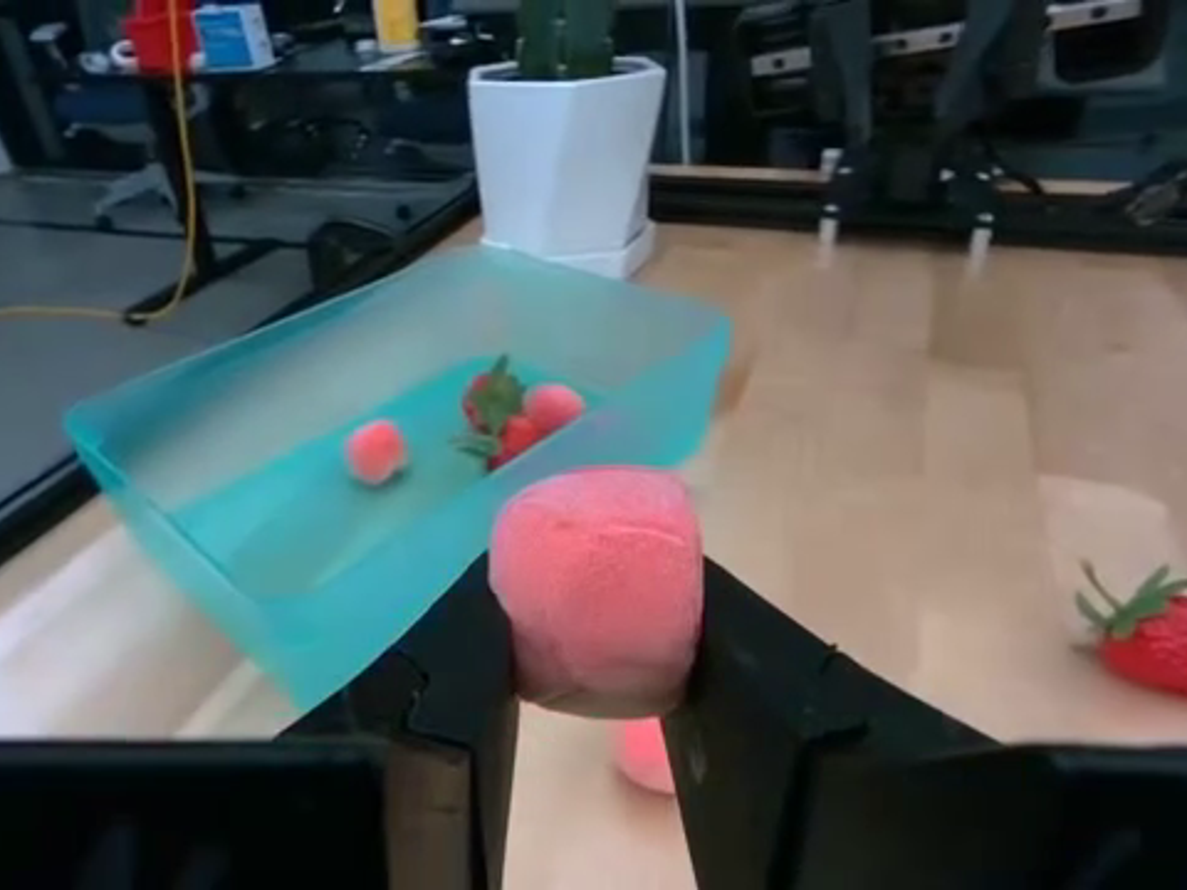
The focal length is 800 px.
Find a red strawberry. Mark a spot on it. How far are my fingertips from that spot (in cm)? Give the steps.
Where the fingertips would meet: at (588, 593), depth: about 11.0 cm
Red strawberry: at (1158, 644), depth: about 25.7 cm
Ahead = object depth - fingertip depth = 25.7 - 11.0 = 14.7 cm
Right of the fingertips: about 19.9 cm
Down from the fingertips: about 4.3 cm
Straight-line distance = sqrt(ahead^2 + right^2 + down^2) = sqrt(14.7^2 + 19.9^2 + 4.3^2) = 25.1 cm
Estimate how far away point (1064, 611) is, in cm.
30.1
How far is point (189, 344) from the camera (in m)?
2.547
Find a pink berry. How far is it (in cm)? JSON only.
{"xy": [377, 448], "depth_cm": 38.9}
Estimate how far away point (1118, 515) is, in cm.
34.4
